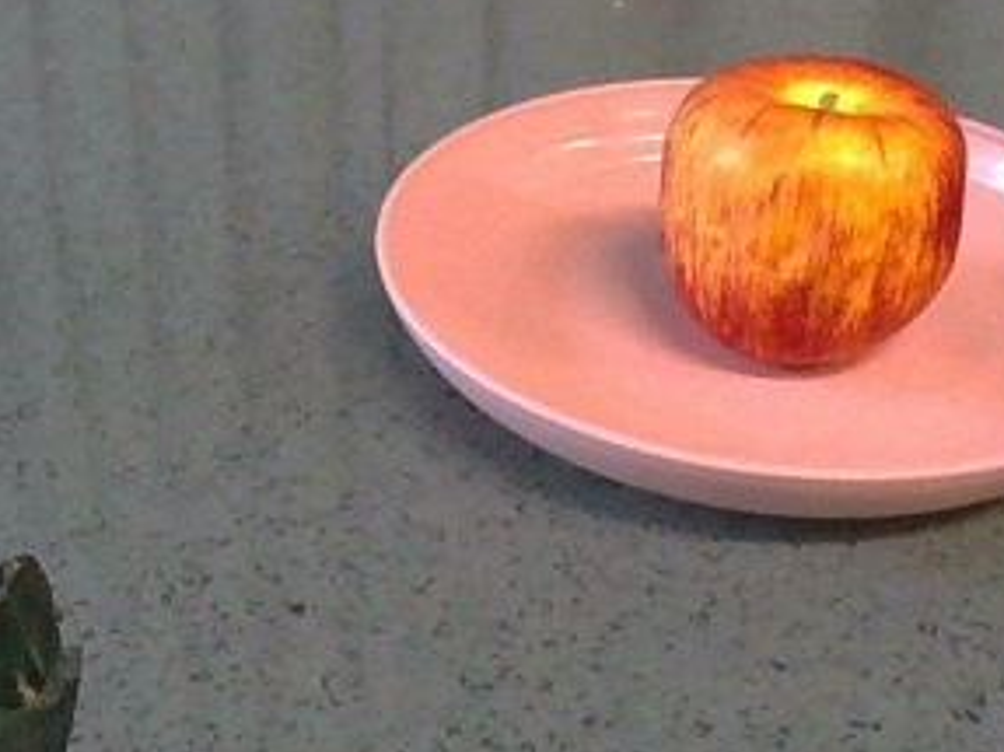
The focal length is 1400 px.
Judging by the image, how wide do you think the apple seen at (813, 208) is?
around 6.5 cm
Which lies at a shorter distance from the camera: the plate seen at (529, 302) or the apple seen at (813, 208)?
the apple
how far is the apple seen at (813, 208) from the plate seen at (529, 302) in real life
around 8.8 cm
